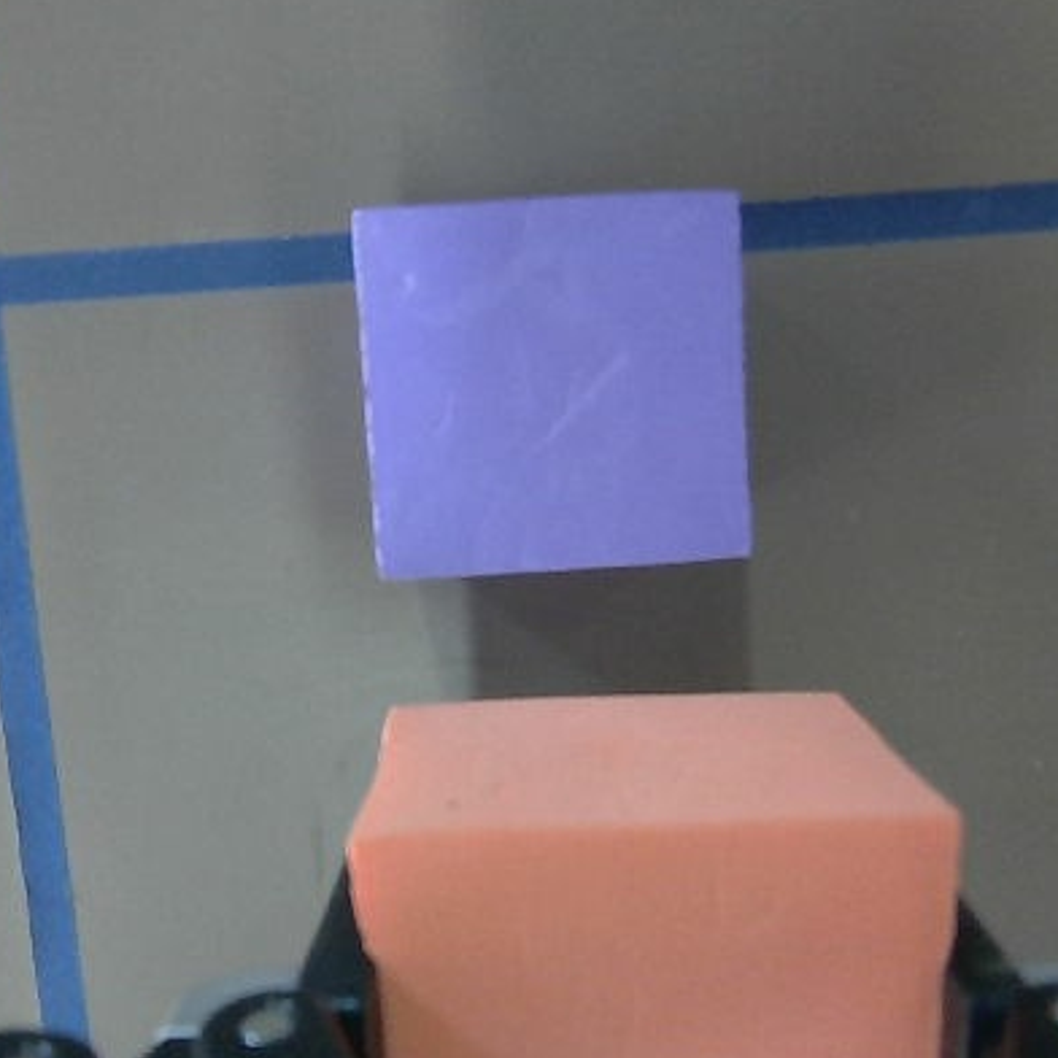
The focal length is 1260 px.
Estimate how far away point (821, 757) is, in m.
0.138
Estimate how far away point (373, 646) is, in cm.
26.7
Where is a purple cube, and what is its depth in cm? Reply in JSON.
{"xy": [554, 338], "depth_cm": 20.0}
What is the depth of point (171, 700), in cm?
26.8
